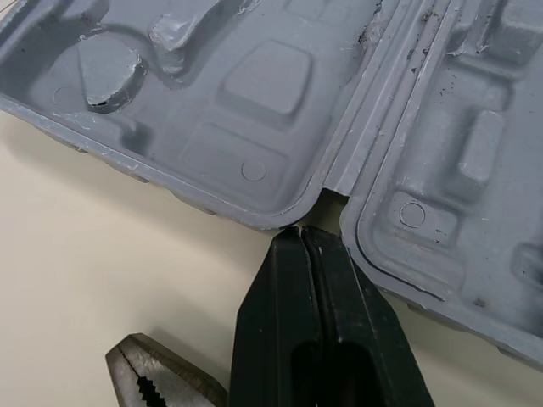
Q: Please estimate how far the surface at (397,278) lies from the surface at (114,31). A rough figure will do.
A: 13cm
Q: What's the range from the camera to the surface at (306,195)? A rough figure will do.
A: 9cm
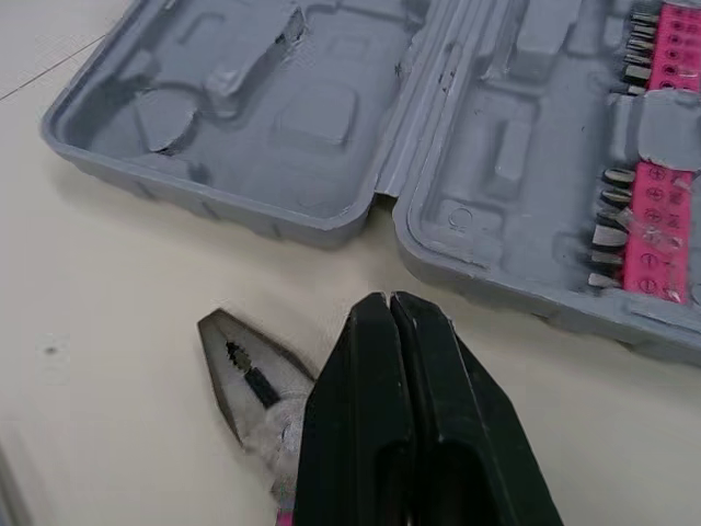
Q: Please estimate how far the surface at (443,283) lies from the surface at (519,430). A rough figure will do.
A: 8cm
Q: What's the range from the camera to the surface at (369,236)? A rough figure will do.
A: 15cm
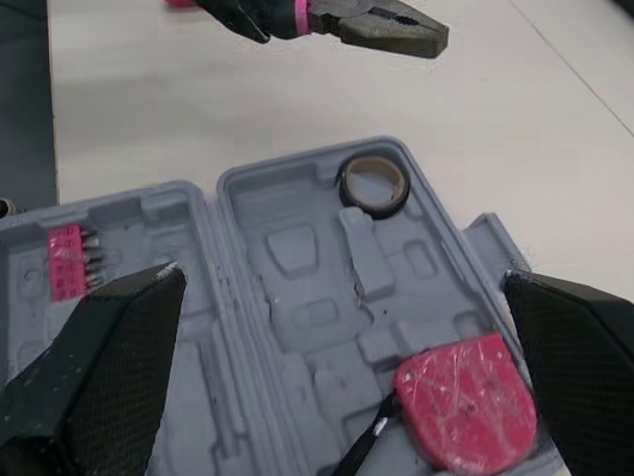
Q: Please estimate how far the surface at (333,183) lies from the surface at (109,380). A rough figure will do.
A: 23cm
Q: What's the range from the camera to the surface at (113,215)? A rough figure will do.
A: 26cm
